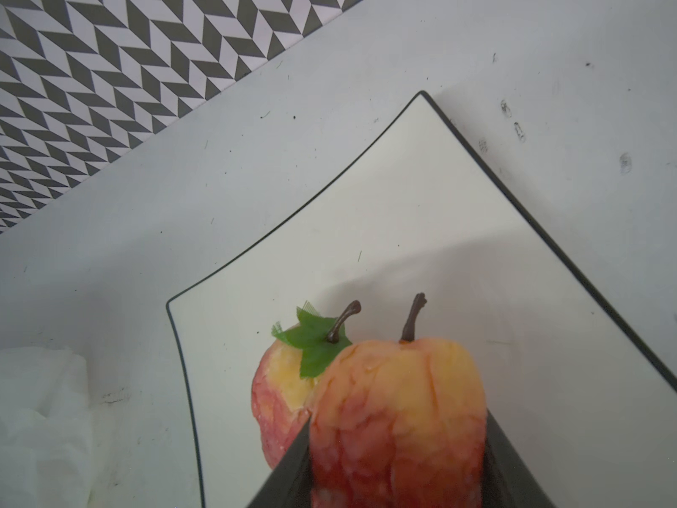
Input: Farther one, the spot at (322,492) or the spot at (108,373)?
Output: spot at (108,373)
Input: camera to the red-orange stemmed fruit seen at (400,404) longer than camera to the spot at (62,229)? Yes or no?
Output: no
